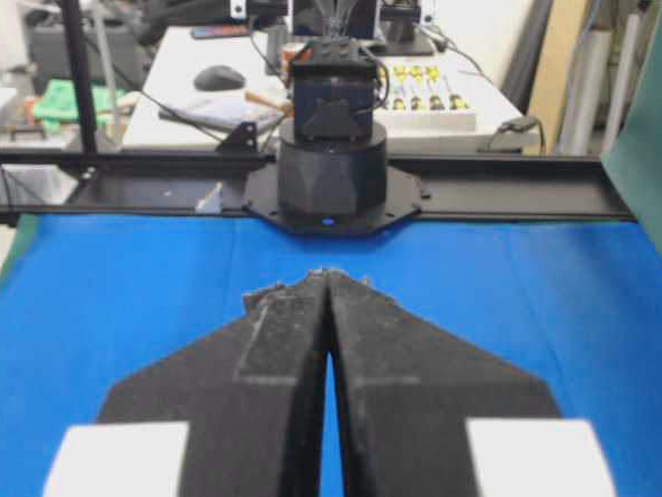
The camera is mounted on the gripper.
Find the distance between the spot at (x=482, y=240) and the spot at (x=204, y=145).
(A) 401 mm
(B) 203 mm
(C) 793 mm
(A) 401 mm
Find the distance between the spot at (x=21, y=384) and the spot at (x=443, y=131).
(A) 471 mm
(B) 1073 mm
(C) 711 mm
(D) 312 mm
(C) 711 mm
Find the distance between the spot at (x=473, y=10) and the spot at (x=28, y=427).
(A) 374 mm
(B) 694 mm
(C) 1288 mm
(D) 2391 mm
(D) 2391 mm
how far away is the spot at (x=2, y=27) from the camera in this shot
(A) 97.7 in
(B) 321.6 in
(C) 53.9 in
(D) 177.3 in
(A) 97.7 in
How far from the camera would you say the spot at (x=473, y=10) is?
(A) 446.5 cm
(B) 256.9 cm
(B) 256.9 cm
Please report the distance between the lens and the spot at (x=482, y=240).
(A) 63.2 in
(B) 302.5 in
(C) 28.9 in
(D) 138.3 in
(C) 28.9 in
